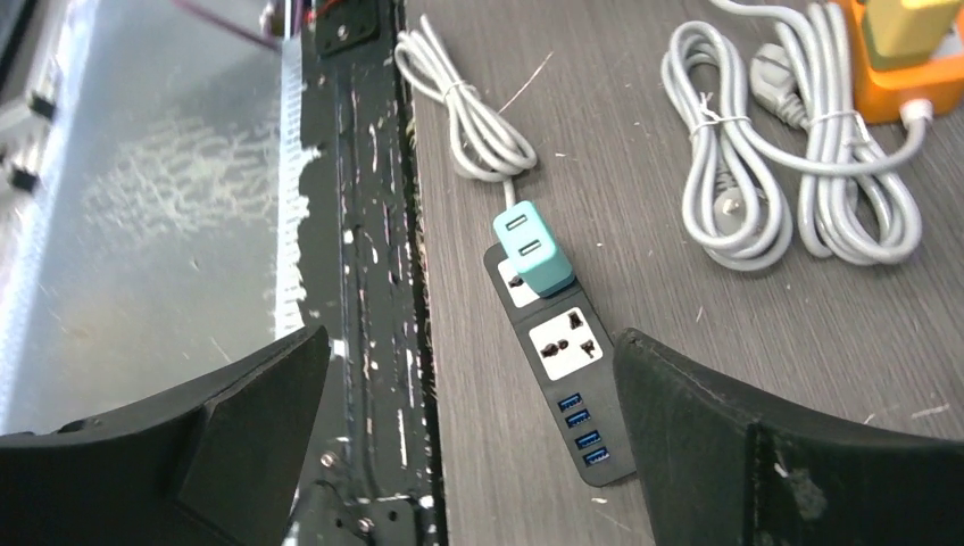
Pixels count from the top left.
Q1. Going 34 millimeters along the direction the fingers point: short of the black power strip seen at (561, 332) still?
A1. yep

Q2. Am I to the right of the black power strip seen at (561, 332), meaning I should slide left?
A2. nope

